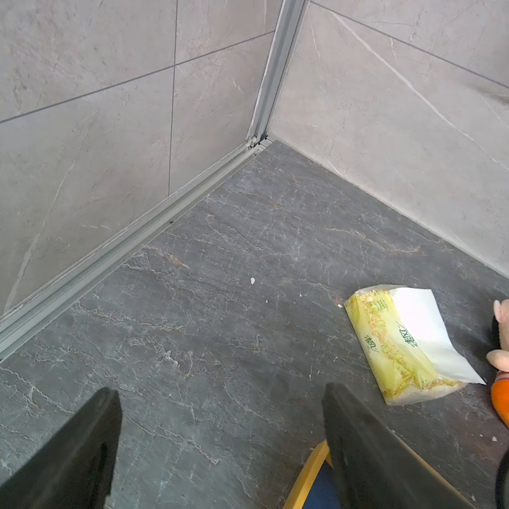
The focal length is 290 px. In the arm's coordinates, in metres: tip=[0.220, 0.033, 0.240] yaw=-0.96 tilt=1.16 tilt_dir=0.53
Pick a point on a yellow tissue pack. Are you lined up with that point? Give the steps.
Yellow tissue pack: at (410, 380)
Going straight down, the gripper lands at: (177, 461)
Gap right in the picture ≈ 0.250 m
Gap up in the picture ≈ 0.069 m
Picture right, in the arm's axes = (cos(yaw), sin(yaw)) = (cos(-0.96), sin(-0.96)) = (0.574, -0.819)
Picture up, in the arm's axes = (-sin(yaw), cos(yaw)) = (0.819, 0.574)
Move = gap right × picture right + gap up × picture up = 0.250 × (0.574, -0.819) + 0.069 × (0.819, 0.574) = (0.200, -0.165) m
New position = tip + move = (0.220, 0.033) + (0.200, -0.165) = (0.420, -0.132) m
Length of the move = √(0.200² + (-0.165)²) = 0.259 m
Lined up (within 0.02 m)? 0.259 ≥ 0.02, so no
